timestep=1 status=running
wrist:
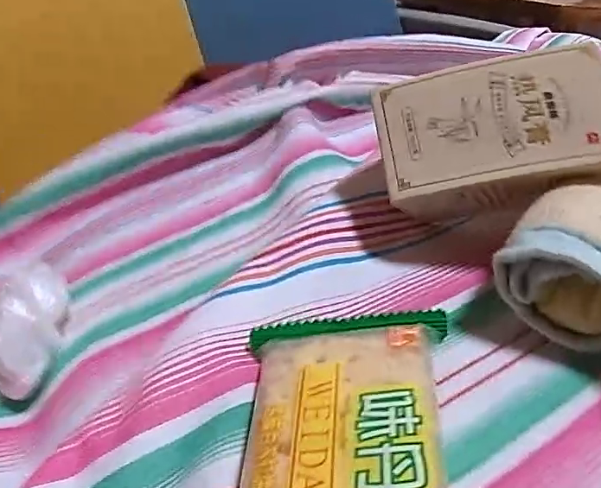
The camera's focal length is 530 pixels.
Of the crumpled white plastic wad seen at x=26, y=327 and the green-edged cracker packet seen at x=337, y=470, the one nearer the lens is the green-edged cracker packet.
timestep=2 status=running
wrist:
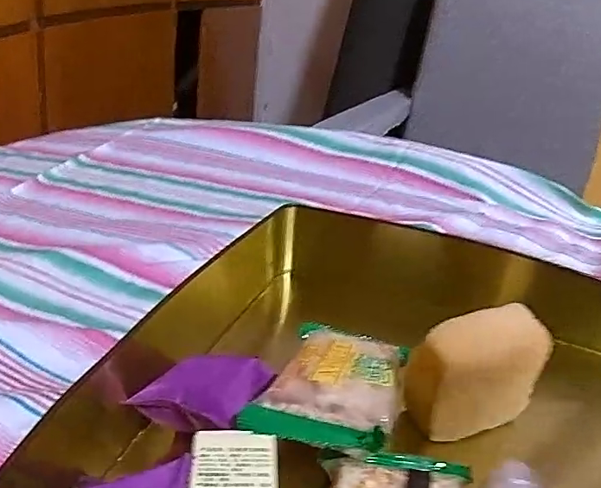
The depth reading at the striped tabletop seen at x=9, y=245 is 38.7 centimetres.
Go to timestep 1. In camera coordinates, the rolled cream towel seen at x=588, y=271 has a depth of 14.0 centimetres.
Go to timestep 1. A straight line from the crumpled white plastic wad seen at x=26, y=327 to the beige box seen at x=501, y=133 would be 19.4 centimetres long.
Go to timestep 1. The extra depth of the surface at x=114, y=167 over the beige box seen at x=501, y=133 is 15.0 centimetres.
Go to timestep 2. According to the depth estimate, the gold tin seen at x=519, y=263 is 30.9 centimetres from the camera.
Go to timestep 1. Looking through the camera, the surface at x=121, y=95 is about 78.3 centimetres away.
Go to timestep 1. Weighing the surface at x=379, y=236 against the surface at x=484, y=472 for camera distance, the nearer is the surface at x=484, y=472.
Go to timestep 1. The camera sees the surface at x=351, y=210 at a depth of 23.1 centimetres.
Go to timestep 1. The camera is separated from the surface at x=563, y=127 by 17.3 centimetres.
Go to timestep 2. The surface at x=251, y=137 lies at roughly 59.9 centimetres from the camera.
